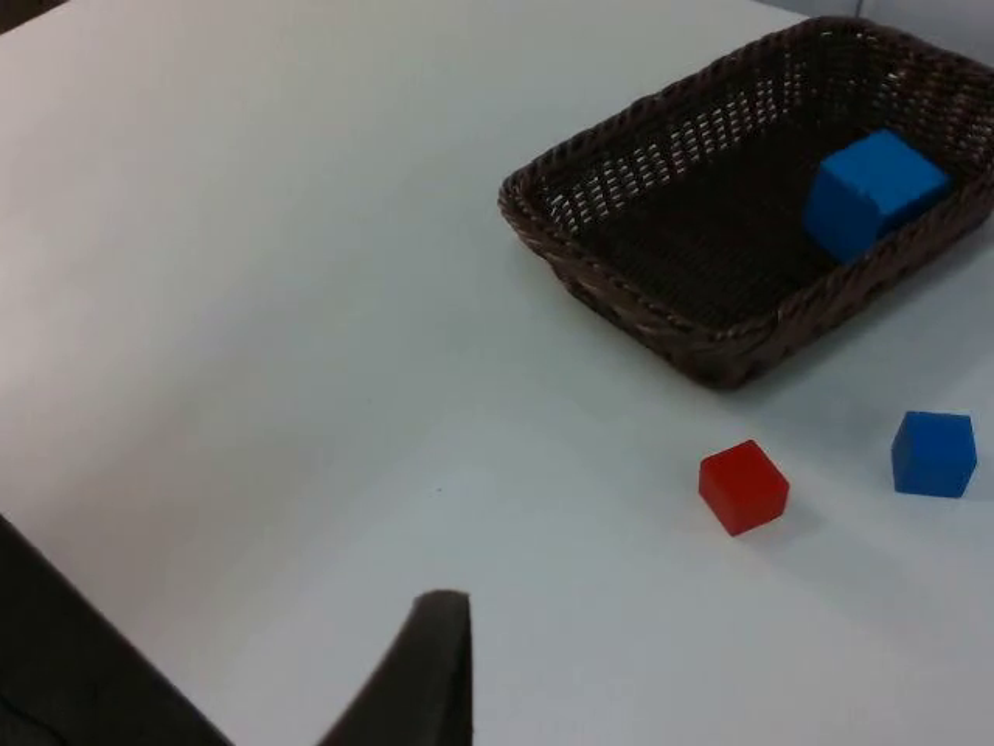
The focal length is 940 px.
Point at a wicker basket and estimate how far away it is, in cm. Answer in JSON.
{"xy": [622, 296], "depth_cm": 47.0}
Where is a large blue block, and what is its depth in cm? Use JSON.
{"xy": [873, 190], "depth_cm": 50.3}
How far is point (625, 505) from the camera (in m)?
0.466
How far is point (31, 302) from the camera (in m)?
0.605
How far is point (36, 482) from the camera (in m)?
0.508
